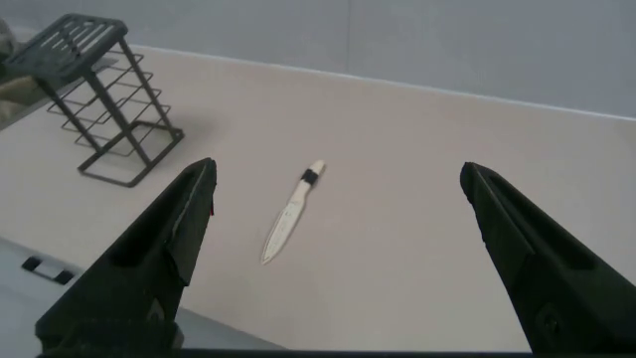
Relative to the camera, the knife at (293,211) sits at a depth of 486 millimetres.
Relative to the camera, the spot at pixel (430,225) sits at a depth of 463 millimetres.
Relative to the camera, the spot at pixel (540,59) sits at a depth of 575 millimetres.
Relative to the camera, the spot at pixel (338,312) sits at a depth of 385 millimetres.
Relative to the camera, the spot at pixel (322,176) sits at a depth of 537 millimetres.
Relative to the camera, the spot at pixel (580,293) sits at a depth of 71 millimetres.
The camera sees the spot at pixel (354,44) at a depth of 693 millimetres.
